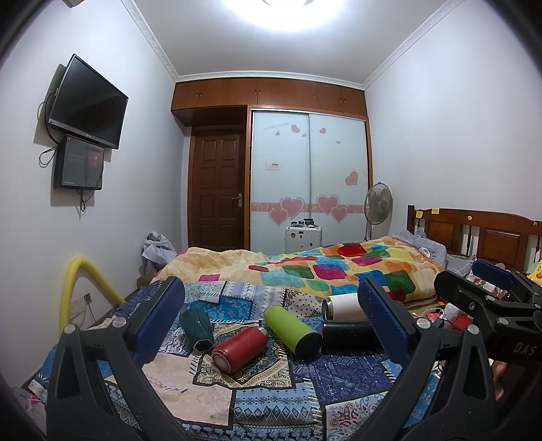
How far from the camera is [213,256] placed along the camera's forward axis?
1.03m

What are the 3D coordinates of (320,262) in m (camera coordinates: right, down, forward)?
(0.255, 0.231, 1.056)

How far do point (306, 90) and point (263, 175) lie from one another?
1236 mm

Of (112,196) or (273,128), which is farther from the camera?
(273,128)

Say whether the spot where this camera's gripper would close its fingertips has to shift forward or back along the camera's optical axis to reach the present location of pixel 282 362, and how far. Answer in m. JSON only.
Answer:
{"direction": "forward", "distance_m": 0.206}

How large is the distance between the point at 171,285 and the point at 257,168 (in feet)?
7.52

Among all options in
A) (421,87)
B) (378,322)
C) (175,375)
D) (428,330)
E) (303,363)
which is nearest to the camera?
(428,330)

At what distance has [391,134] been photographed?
1.85 metres

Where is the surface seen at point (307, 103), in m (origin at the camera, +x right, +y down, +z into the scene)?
(0.438, -1.394, 2.245)

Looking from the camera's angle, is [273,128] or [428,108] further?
[273,128]

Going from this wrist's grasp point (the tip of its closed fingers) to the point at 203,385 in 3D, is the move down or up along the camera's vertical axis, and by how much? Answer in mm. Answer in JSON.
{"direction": "down", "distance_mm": 249}

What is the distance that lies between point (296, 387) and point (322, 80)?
9.528 feet

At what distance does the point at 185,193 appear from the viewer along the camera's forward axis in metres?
2.84

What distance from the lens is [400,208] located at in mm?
1806

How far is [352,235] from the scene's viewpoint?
2.37 m

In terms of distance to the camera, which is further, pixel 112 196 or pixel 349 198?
pixel 349 198

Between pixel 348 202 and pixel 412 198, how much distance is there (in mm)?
856

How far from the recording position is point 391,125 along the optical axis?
1.82 metres

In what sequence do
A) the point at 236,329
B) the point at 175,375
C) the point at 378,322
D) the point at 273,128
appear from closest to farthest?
1. the point at 378,322
2. the point at 175,375
3. the point at 236,329
4. the point at 273,128

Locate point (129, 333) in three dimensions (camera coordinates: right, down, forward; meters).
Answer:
(-0.059, 0.047, 0.061)

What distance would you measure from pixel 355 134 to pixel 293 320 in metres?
2.50

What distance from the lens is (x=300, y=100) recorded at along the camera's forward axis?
223.7 cm

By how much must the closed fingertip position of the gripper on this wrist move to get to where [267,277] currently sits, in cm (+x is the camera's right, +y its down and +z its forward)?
(-1.7, 20.4, 68.6)

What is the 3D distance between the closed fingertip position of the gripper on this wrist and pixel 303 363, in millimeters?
321

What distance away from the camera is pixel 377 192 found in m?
1.86

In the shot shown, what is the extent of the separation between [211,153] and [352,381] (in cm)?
303.6

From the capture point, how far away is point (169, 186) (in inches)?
94.01
